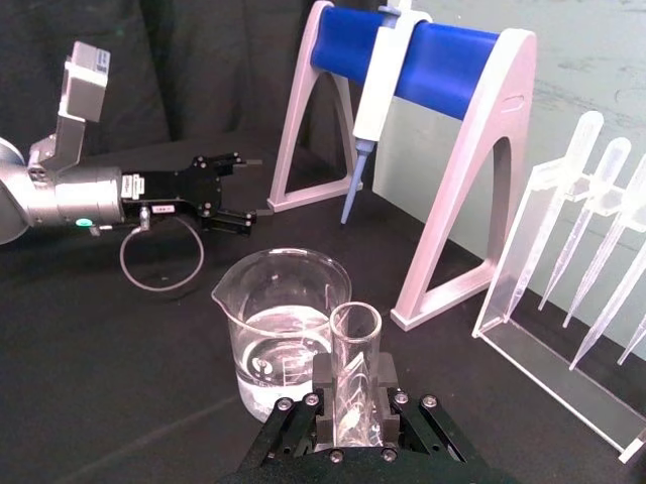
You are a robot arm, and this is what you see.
Depth check: is pixel (441, 335) in front of pixel (43, 76) from the camera's point of view? yep
What is the depth value of pixel (380, 78)? Tell me briefly. 373 millimetres.
Distance of pixel (477, 69) relative to pixel (43, 76)? Tell me briefly. I'd say 674 millimetres.
the depth at pixel (477, 69)? Tell me briefly. Depth: 323 millimetres.
